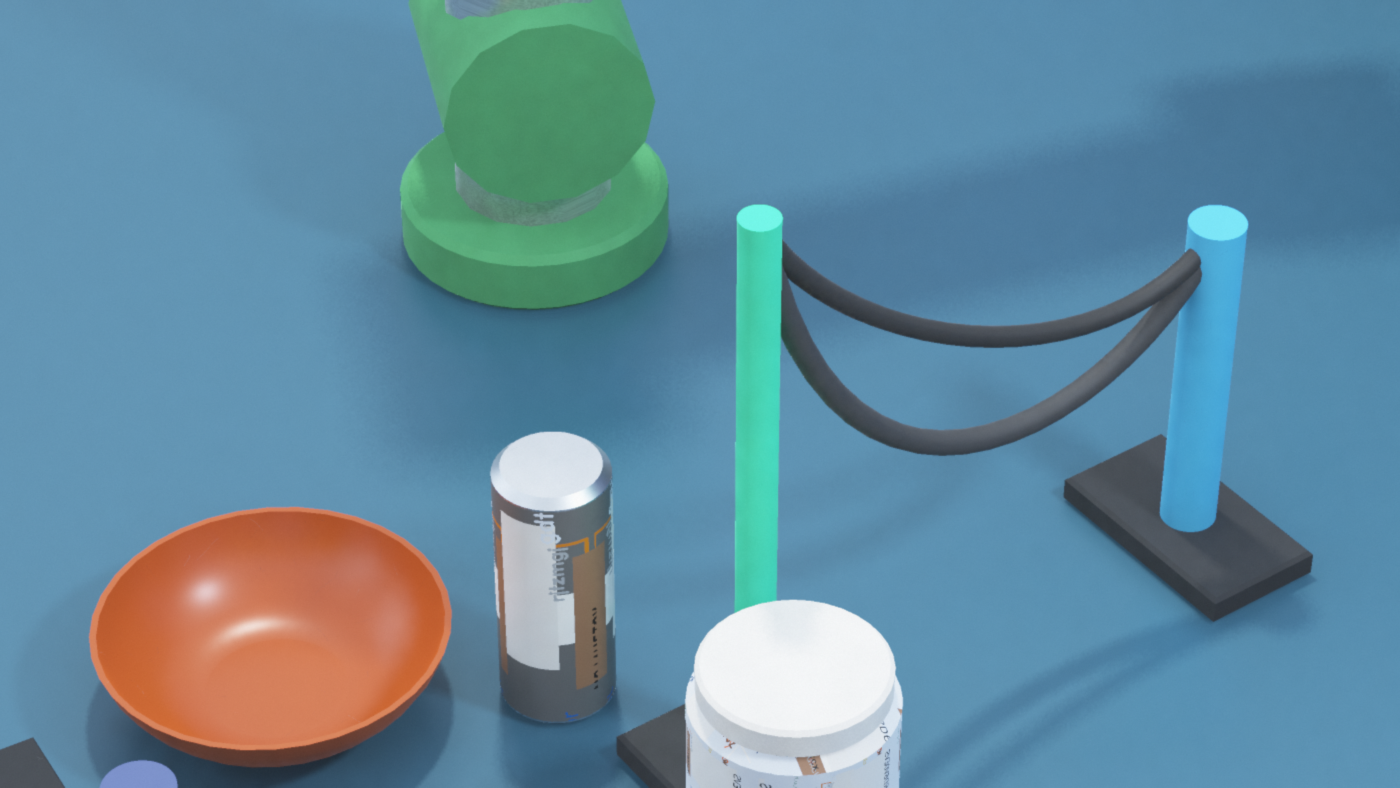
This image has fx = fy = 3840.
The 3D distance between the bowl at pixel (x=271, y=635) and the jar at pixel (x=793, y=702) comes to 32 centimetres.
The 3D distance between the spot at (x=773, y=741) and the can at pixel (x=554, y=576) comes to 17 centimetres.
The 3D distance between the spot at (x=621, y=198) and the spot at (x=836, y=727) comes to 52 centimetres.
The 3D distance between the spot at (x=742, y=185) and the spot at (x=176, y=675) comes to 47 centimetres.
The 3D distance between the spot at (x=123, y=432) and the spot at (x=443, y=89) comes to 23 centimetres.
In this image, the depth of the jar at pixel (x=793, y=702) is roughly 156 centimetres.
